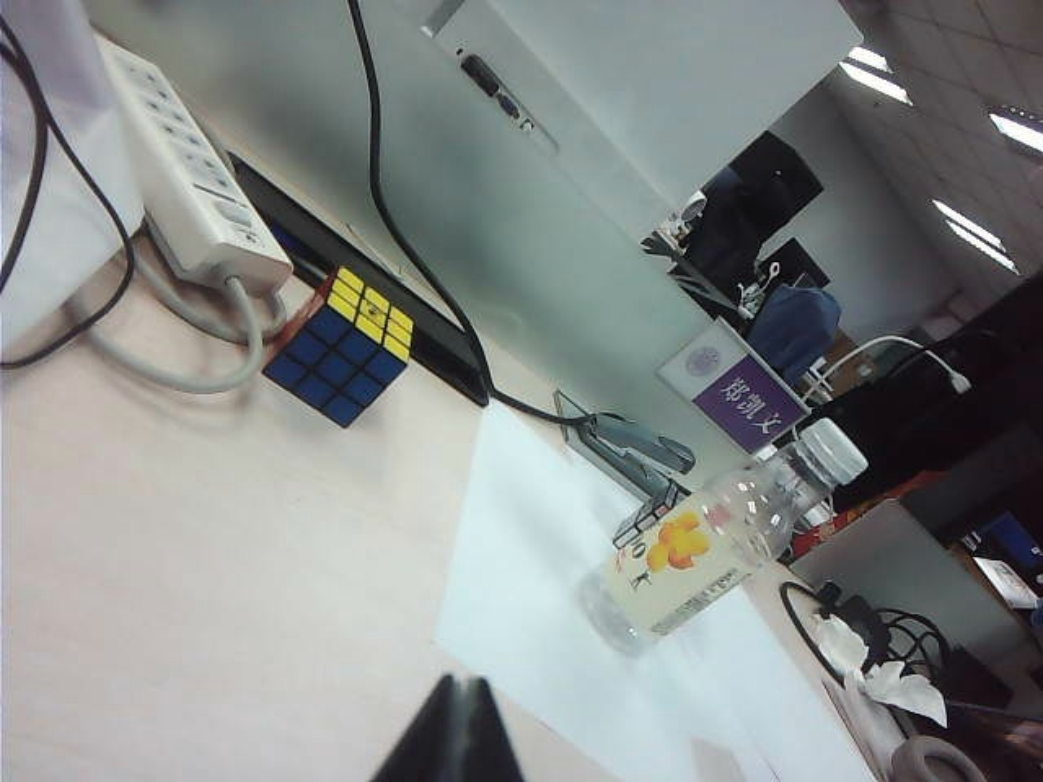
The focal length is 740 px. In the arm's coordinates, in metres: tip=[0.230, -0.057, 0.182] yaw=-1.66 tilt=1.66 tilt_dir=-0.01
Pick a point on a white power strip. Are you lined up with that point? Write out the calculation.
White power strip: pixel (219, 240)
Going straight down, the gripper lands: below the image
Offset right in the image: about -0.117 m
Offset up in the image: about 0.313 m
Image right, in the arm's axes = (cos(yaw), sin(yaw)) = (cos(-1.66), sin(-1.66)) = (-0.089, -0.996)
Image up, in the arm's axes = (-sin(yaw), cos(yaw)) = (0.996, -0.089)
Move = offset right * image right + offset up * image up = -0.117 * (-0.089, -0.996) + 0.313 * (0.996, -0.089) = (0.322, 0.089) m
Goal = tip + move = (0.230, -0.057) + (0.322, 0.089) = (0.552, 0.032) m
Distance to move = sqrt(0.322^2 + 0.089^2) = 0.334 m
Lined up (within 0.02 m)? 0.334 >= 0.02, so no
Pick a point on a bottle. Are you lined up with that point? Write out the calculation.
Bottle: pixel (672, 569)
Going straight down, the gripper lands: below the image
Offset right in the image: about 0.217 m
Offset up in the image: about 0.332 m
Image right, in the arm's axes = (cos(yaw), sin(yaw)) = (cos(-1.66), sin(-1.66)) = (-0.089, -0.996)
Image up, in the arm's axes = (-sin(yaw), cos(yaw)) = (0.996, -0.089)
Move = offset right * image right + offset up * image up = 0.217 * (-0.089, -0.996) + 0.332 * (0.996, -0.089) = (0.311, -0.246) m
Goal = tip + move = (0.230, -0.057) + (0.311, -0.246) = (0.541, -0.303) m
Distance to move = sqrt(0.311^2 + (-0.246)^2) = 0.397 m
Lined up (within 0.02 m)? 0.397 >= 0.02, so no
